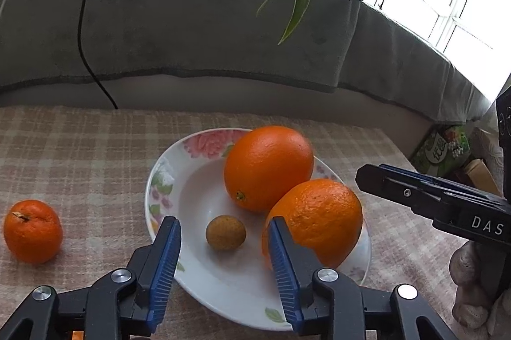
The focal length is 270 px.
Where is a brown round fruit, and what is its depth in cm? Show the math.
Position in the image: (225, 232)
Opposite edges: (205, 232), (246, 232)
Size in the image = 246 - 205 = 41 px
True size ≈ 2.7 cm
Distance from the camera = focal length * true size / size in the image = 270 * 2.7 / 41 = 17.8 cm
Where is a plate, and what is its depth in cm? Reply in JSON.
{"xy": [233, 284], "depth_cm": 16.0}
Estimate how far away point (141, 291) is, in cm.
7.1
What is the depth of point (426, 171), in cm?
65.3
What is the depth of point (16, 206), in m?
0.132
